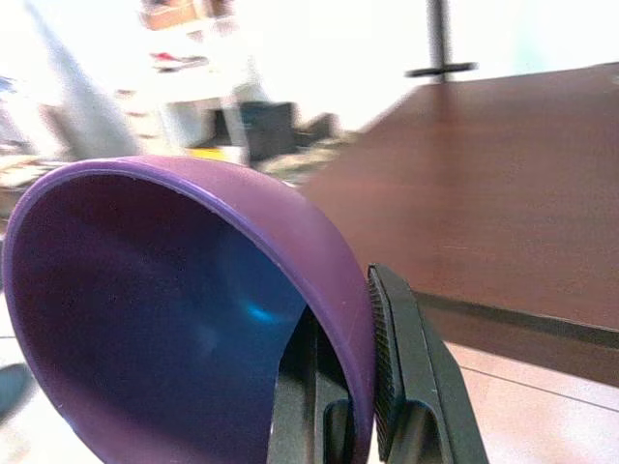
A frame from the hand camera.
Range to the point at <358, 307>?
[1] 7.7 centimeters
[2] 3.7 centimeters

1

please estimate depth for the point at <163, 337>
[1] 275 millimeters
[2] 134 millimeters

2

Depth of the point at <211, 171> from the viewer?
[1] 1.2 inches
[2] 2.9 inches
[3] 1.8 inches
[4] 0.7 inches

2

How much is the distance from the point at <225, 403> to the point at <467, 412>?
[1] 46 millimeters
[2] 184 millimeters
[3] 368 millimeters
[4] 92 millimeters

4

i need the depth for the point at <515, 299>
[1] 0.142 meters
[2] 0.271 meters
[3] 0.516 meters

2

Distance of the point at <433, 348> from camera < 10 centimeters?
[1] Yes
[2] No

1

